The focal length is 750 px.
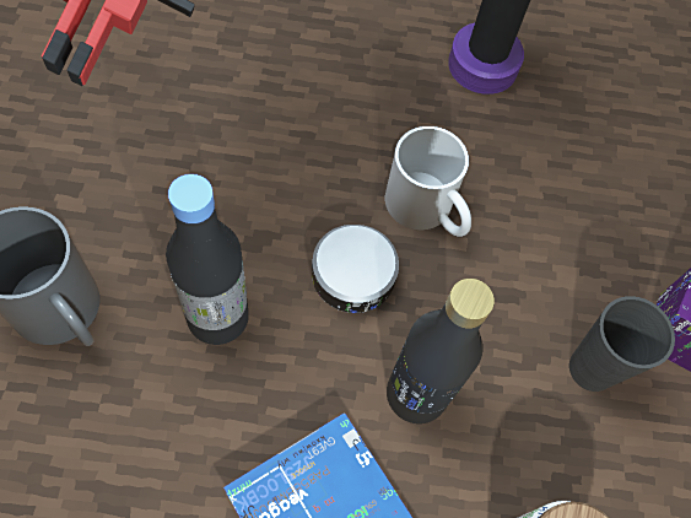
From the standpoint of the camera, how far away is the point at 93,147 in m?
0.80

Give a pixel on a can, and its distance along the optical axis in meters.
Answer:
[355, 268], 0.725 meters

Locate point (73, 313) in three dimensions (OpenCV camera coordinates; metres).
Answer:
(-0.226, 0.045, 0.625)

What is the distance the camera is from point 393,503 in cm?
63.1

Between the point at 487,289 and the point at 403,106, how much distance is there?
0.40 metres

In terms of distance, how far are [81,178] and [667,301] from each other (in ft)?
2.00

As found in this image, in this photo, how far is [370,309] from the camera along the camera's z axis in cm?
73.9

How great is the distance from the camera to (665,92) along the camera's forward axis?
2.942 feet

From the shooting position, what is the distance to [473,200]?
81.0 cm

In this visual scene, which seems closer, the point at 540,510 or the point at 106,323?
the point at 540,510

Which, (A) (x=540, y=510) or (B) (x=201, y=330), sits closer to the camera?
(A) (x=540, y=510)

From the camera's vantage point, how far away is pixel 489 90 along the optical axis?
0.86 meters

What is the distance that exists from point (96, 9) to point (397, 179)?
428 mm

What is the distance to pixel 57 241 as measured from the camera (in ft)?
2.26

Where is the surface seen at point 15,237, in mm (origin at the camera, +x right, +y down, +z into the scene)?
(-295, -19, 675)

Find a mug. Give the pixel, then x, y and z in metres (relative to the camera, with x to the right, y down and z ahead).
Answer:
(27, 264), at (-0.303, 0.005, 0.719)

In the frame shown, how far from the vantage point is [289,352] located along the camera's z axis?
0.72 meters

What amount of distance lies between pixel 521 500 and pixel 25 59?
2.302 ft
